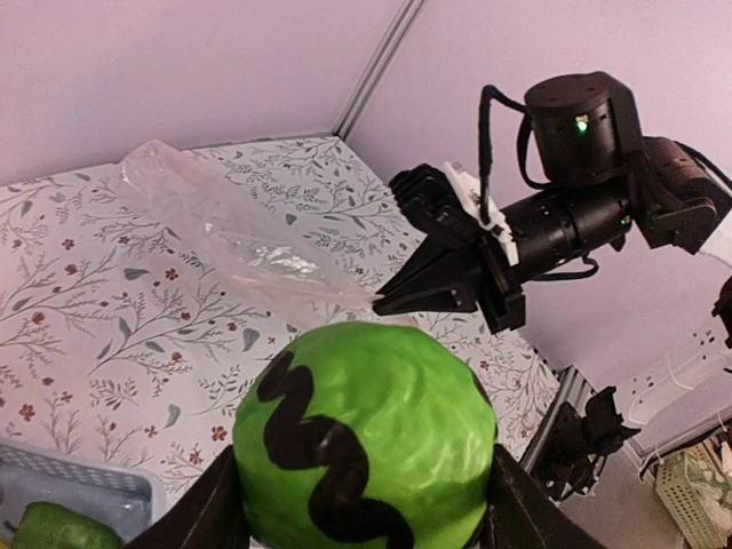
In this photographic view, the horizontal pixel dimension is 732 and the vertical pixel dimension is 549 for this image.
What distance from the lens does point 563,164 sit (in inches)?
8.67

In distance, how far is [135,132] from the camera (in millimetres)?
502

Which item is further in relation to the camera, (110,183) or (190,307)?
(110,183)

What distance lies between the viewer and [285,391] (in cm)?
8.2

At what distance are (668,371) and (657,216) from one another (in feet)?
1.04

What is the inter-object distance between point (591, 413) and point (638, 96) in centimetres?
51.1

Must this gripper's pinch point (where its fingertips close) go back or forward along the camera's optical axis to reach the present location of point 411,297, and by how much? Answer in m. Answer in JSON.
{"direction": "forward", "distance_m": 0.183}

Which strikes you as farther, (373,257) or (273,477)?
(373,257)

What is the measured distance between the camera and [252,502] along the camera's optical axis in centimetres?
7.6

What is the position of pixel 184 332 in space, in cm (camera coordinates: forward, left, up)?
(39.7, 19.7, -7.0)

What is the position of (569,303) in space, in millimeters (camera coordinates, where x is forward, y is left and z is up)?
(684, -401, -67)

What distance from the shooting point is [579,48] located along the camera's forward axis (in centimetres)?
52.2

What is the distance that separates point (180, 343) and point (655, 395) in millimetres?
593

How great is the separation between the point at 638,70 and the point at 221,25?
0.66 meters

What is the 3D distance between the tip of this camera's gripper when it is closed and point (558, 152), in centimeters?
21.4

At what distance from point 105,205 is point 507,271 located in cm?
49.1

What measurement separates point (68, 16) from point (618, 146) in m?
0.56

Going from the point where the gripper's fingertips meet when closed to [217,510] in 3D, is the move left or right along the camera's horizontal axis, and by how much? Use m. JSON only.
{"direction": "left", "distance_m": 0.031}

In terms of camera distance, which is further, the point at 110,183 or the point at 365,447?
the point at 110,183

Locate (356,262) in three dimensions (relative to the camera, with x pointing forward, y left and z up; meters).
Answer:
(0.604, 0.010, 0.011)

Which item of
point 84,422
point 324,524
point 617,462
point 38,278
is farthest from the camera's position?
point 617,462

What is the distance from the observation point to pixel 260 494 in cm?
7.3

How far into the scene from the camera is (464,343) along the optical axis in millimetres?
598

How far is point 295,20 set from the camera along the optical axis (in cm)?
54.6

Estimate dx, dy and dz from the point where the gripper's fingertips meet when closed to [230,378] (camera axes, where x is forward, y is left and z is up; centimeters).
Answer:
(29.8, 14.2, -6.5)

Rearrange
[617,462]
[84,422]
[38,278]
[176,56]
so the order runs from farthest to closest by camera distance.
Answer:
[617,462] → [176,56] → [38,278] → [84,422]

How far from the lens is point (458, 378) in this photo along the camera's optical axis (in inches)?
3.48
